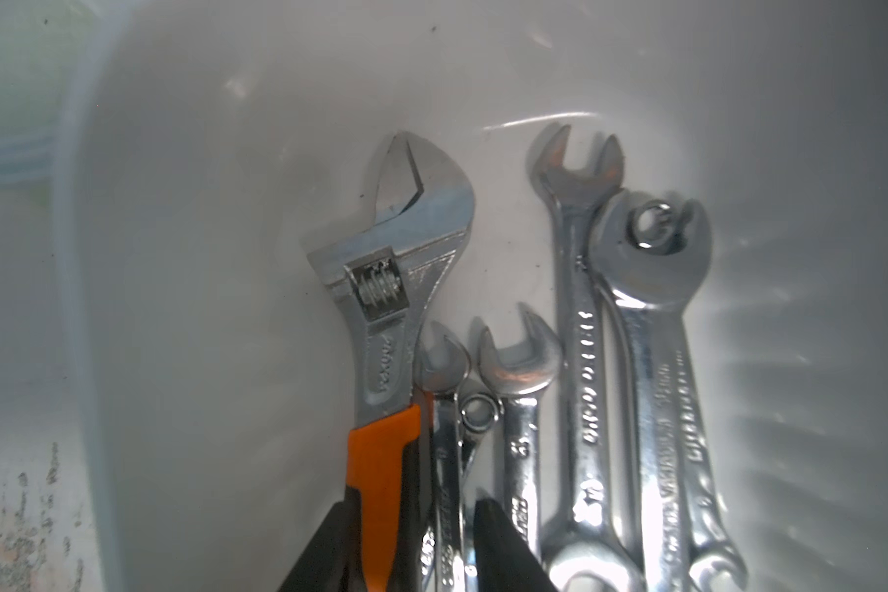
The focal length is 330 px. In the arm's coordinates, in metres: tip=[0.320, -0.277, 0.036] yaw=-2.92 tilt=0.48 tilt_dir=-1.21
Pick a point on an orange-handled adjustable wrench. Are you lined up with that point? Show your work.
Orange-handled adjustable wrench: at (396, 287)
Going straight down, the gripper lands at: (418, 482)
Gap right in the image ≈ -0.007 m
Gap up in the image ≈ 0.059 m
Image right, in the arm's axes = (cos(yaw), sin(yaw)) = (cos(-2.92), sin(-2.92)) = (-0.976, -0.220)
Image up, in the arm's axes = (-sin(yaw), cos(yaw)) = (0.220, -0.976)
Move = gap right * image right + gap up * image up = -0.007 * (-0.976, -0.220) + 0.059 * (0.220, -0.976) = (0.020, -0.056) m
New position = tip + move = (0.320, -0.277) + (0.020, -0.056) = (0.340, -0.333) m
Length of the move = sqrt(0.020^2 + (-0.056)^2) = 0.059 m
Lined up (within 0.02 m)? 0.059 >= 0.02, so no
